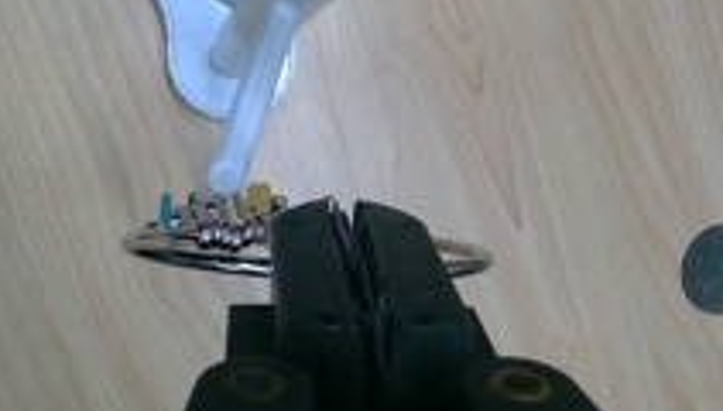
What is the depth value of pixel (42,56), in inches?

12.8 inches

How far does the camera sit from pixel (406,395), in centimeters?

8.0 centimeters

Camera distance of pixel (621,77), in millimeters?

401 millimeters

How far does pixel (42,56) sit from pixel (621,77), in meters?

0.288 meters

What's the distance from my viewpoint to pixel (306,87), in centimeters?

35.9 centimeters

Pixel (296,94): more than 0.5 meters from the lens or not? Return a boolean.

false

